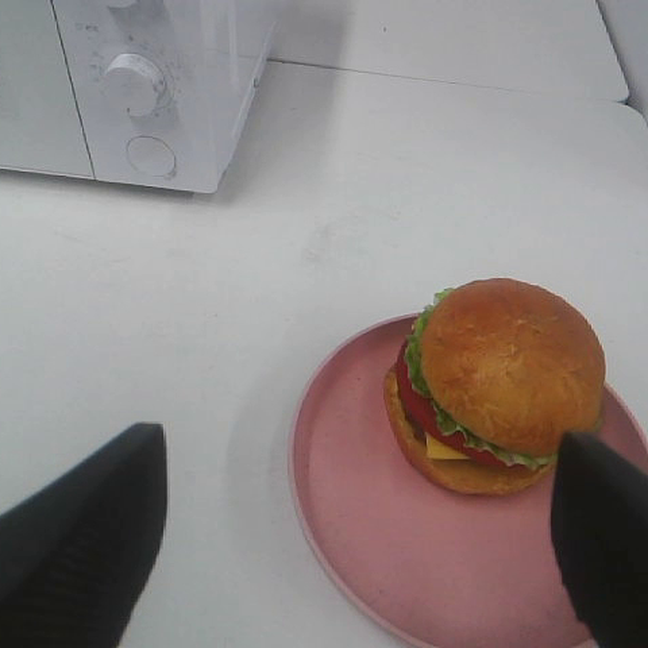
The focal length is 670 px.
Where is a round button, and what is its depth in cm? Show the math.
Position in the image: (150, 155)
Endpoints: (128, 156), (174, 156)
Apparent size = 174 - 128 = 46 px
Physical size: about 3.4 cm
Distance = focal length * physical size / apparent size = 670 * 3.4 / 46 = 49.5 cm
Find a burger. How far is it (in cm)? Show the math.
Position in the image: (498, 370)
Endpoints: (408, 458), (576, 310)
Apparent size = sqrt((576 - 408)^2 + (458 - 310)^2) = 224 px
Physical size: about 11.4 cm
Distance = focal length * physical size / apparent size = 670 * 11.4 / 224 = 34.1 cm
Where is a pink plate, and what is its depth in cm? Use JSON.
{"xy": [447, 567], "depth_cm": 33.2}
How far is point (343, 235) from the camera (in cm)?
50.4
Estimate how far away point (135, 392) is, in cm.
39.7
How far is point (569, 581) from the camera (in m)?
0.117
